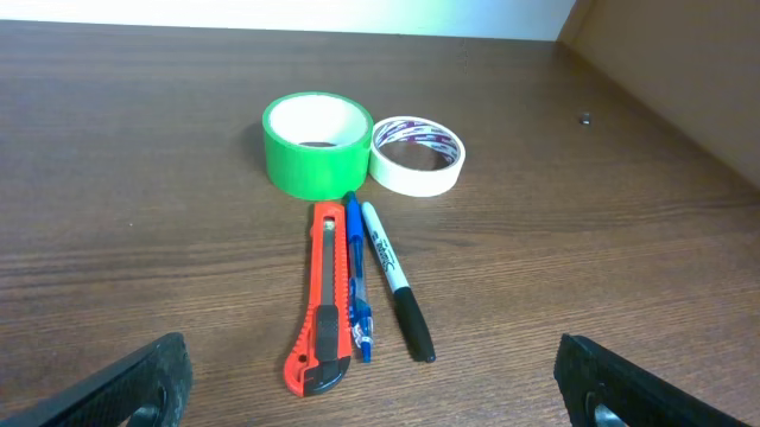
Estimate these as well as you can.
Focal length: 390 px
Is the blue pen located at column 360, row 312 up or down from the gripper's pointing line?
down

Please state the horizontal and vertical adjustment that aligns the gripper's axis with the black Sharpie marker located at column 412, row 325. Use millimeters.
22 mm right; 92 mm down

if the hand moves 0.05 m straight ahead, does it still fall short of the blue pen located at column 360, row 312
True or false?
true

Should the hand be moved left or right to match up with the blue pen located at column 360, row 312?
left

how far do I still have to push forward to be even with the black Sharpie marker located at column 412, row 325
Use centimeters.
11.6 cm

